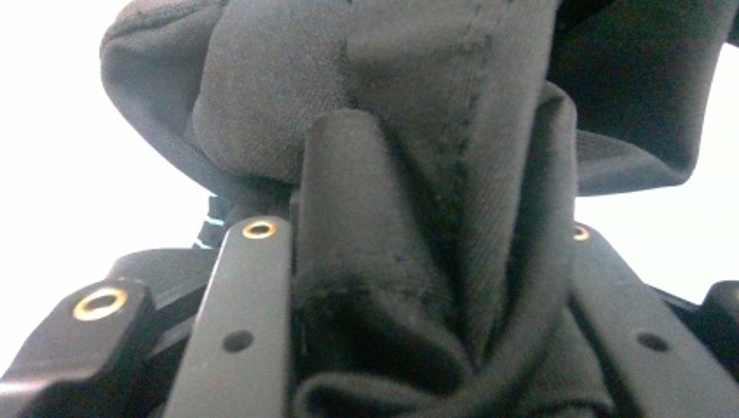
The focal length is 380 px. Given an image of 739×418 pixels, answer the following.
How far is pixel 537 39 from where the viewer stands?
6.9cm

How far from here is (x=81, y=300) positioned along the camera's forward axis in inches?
2.58

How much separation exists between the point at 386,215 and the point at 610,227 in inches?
8.96

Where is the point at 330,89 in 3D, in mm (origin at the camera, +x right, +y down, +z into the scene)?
(-10, -30, 94)

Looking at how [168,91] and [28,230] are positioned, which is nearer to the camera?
[168,91]

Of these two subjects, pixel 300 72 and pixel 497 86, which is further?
pixel 300 72

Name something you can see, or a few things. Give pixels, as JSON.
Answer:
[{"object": "black cloth", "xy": [419, 262]}]

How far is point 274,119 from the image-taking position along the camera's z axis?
0.333ft

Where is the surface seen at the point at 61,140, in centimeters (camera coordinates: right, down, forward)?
(-19.0, -4.3, 23.1)

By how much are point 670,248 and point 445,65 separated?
24.4 cm

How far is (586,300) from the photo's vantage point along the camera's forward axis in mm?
65

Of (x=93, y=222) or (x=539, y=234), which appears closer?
(x=539, y=234)

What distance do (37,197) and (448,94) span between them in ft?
0.807

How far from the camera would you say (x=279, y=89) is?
10.0 centimetres

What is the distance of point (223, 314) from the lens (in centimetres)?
6.2

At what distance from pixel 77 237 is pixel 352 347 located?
21.1 cm

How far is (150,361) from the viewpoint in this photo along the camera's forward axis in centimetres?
6.3

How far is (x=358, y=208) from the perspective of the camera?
0.226ft
